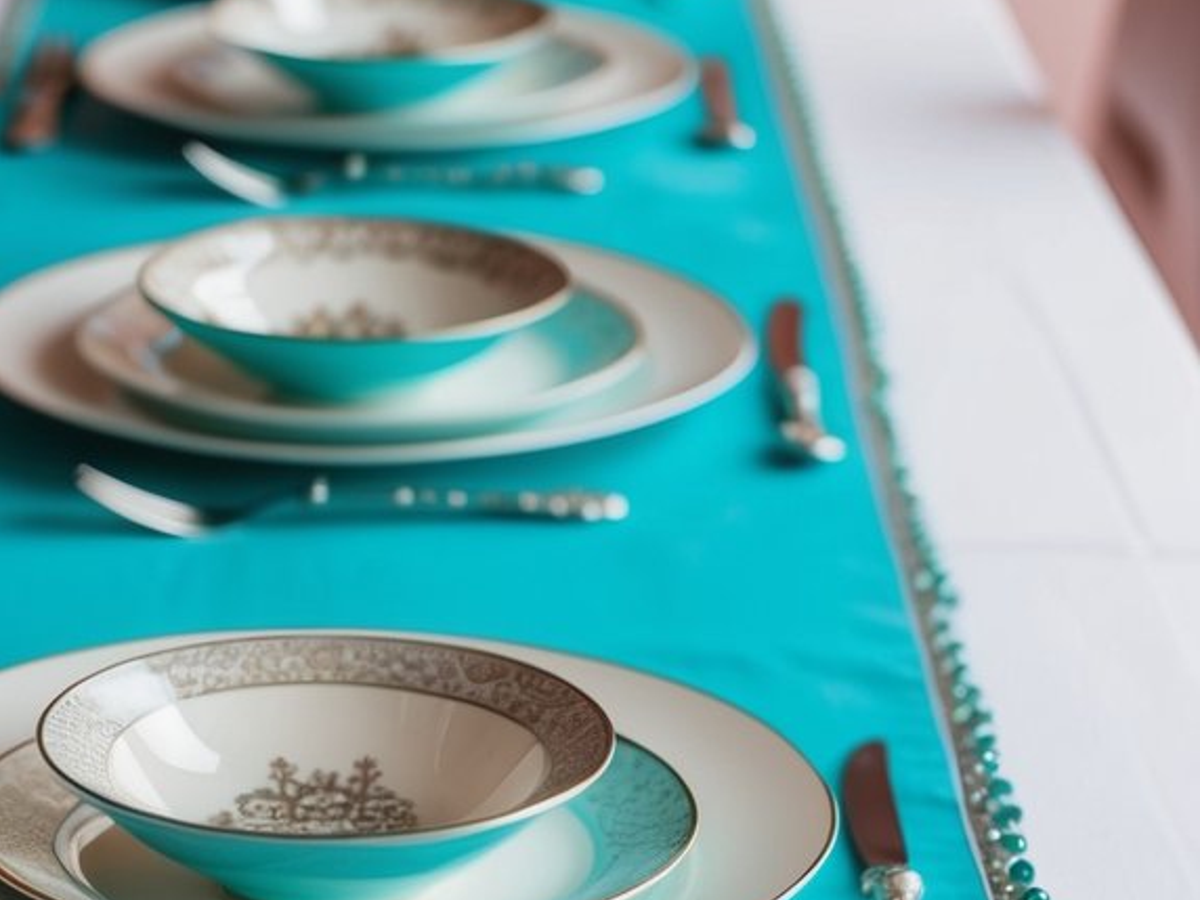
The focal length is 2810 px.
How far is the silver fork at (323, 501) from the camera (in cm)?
108.4
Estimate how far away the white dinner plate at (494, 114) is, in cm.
162.4
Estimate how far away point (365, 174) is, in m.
1.49
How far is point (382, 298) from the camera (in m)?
1.21
